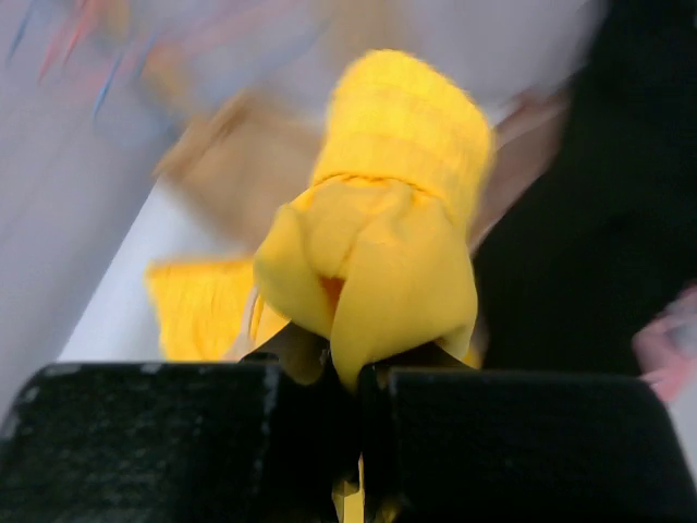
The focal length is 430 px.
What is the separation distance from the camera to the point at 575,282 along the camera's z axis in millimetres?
342

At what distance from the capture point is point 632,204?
34.9 centimetres

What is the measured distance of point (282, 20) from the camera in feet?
2.077

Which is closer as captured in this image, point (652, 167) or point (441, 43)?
point (652, 167)

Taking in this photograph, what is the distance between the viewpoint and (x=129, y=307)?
2.181 feet

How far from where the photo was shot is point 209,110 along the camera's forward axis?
2.723ft

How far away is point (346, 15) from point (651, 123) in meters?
0.422

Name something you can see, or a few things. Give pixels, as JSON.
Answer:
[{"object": "shorts", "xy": [380, 218]}]

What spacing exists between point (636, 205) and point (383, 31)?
1.428 ft

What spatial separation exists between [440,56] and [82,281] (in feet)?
2.324

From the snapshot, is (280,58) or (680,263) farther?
(280,58)

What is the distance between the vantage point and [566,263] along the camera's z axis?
13.72 inches

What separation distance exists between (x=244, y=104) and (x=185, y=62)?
0.388ft

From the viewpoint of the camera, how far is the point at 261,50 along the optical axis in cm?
68.8

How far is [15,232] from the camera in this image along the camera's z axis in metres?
0.638

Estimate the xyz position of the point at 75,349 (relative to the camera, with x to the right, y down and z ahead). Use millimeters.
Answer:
(-428, 131, 649)

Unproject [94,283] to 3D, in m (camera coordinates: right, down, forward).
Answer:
(-0.473, 0.035, 0.770)
